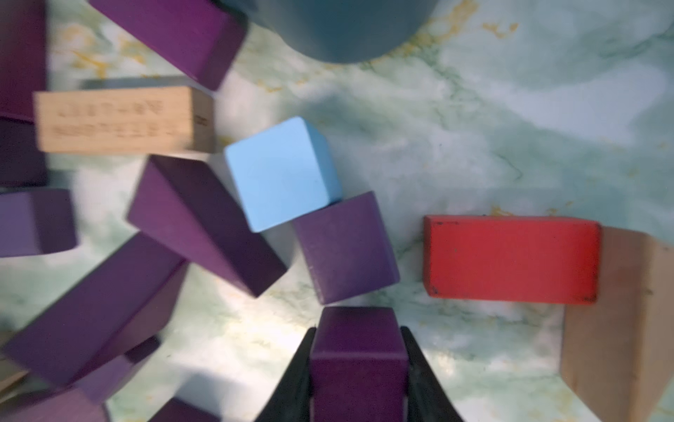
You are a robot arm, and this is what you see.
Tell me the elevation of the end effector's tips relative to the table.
1.7 cm
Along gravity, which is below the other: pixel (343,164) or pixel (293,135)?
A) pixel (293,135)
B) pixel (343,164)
B
